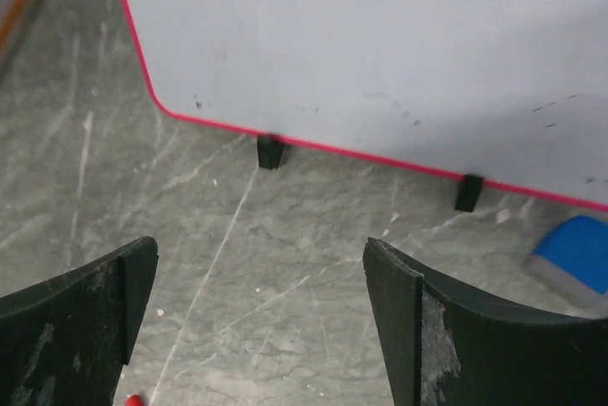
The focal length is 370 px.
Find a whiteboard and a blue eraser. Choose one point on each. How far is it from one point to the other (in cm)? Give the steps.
Whiteboard: pixel (465, 86), depth ≈ 22.0 cm
Blue eraser: pixel (579, 253), depth ≈ 23.8 cm
Offset in the image plane ≈ 13.4 cm
Depth offset = 23.8 - 22.0 = 1.8 cm
Straight-line distance = √(offset in the image plane² + depth offset²) = √(13.4² + 1.8²) = 13.5 cm
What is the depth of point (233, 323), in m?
0.318
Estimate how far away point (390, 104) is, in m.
0.247
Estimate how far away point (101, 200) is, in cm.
38.3
